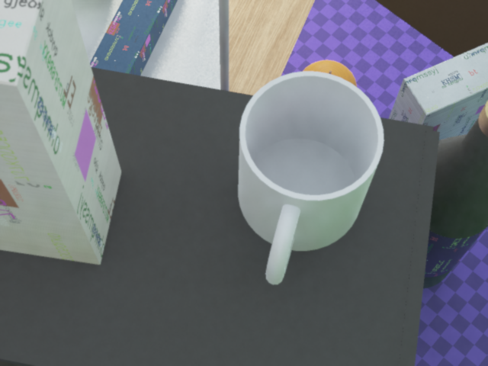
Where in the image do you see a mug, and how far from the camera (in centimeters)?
[307, 157], 54.4 centimeters

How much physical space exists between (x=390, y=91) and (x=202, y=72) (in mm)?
207

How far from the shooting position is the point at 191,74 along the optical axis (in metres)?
0.91

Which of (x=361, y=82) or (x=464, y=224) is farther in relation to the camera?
(x=361, y=82)

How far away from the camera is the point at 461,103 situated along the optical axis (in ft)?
2.36

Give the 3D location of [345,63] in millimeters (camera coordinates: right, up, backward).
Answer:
(112, 133, -926)

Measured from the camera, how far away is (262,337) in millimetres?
501

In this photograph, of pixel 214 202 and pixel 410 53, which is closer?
pixel 214 202

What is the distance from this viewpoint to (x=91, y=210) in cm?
46.9

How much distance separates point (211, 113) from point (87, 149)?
13.8 cm

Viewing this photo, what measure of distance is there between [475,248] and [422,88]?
0.21m

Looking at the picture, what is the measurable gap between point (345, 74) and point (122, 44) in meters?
0.24

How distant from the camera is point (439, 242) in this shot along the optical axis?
0.70 metres

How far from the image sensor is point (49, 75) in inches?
13.88

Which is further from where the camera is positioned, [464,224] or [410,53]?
[410,53]

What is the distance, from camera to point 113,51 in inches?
34.43

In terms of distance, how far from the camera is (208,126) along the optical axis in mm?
556

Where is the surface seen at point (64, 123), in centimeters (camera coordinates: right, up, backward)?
(-8.3, 2.7, -38.7)
